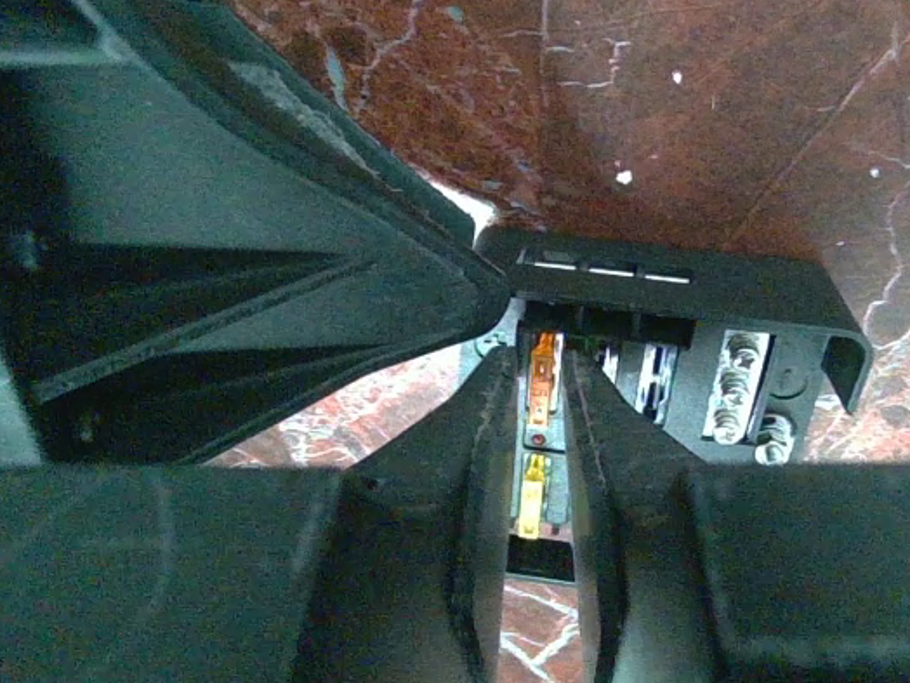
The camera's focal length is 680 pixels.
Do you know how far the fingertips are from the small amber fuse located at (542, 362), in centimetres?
0.7 cm.
